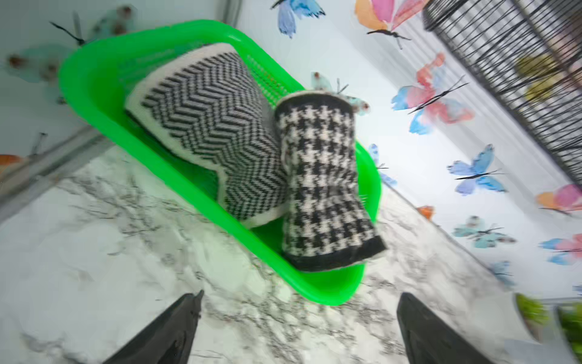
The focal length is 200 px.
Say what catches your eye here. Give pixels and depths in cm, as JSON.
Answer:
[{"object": "green basket", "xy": [94, 94], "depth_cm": 20.1}]

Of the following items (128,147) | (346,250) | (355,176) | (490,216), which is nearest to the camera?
(128,147)

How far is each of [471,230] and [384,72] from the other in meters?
0.505

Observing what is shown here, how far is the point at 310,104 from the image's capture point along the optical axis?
0.817 ft

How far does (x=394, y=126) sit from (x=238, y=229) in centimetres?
41.2

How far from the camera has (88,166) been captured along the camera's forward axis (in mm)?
240

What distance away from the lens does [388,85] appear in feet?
1.324

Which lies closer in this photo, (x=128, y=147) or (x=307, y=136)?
(x=128, y=147)

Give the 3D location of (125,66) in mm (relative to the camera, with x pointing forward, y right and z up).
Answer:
(227, -188, 124)

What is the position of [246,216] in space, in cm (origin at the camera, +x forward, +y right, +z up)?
(26.3, -6.0, -3.8)

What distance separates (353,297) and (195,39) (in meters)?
0.448

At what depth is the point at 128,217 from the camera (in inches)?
9.44

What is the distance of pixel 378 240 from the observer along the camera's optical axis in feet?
0.783

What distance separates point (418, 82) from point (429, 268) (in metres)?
0.387

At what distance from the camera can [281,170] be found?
0.883 feet

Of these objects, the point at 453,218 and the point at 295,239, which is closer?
the point at 295,239

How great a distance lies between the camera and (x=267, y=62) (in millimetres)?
343

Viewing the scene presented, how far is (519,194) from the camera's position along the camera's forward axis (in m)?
0.466
